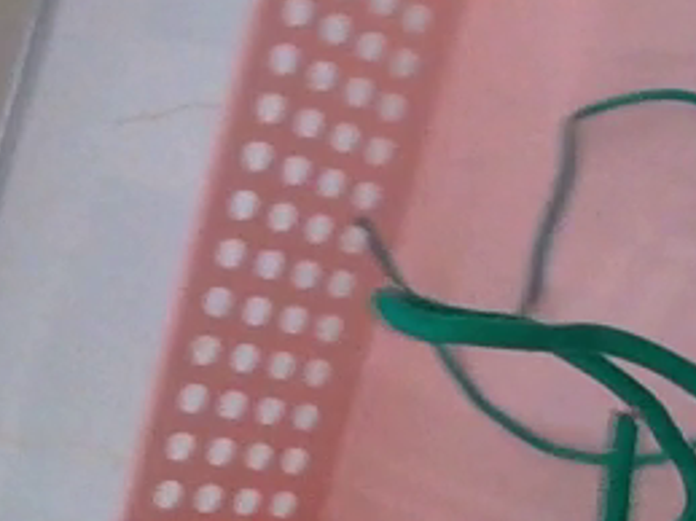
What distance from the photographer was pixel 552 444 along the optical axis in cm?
30.3

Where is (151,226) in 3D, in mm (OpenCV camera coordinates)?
(-85, -15, 454)

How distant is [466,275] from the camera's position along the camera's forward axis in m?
0.335

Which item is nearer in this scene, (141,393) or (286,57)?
(286,57)

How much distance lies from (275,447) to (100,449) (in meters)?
0.144

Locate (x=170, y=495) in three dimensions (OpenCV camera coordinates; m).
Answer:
(-0.053, 0.070, 0.308)

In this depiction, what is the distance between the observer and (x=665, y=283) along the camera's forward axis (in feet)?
0.961

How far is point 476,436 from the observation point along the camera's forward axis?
322 millimetres

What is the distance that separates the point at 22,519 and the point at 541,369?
0.281 metres

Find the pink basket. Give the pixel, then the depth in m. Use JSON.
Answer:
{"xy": [280, 272], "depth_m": 0.321}

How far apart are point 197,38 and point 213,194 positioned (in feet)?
0.579

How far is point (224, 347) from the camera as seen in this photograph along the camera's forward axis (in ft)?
1.023

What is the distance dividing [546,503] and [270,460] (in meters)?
0.086

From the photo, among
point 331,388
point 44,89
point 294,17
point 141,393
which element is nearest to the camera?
point 294,17

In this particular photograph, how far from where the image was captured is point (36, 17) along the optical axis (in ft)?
1.969

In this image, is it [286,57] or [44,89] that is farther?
[44,89]

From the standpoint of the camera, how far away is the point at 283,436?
0.334 m

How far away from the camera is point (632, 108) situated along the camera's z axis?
12.19 inches
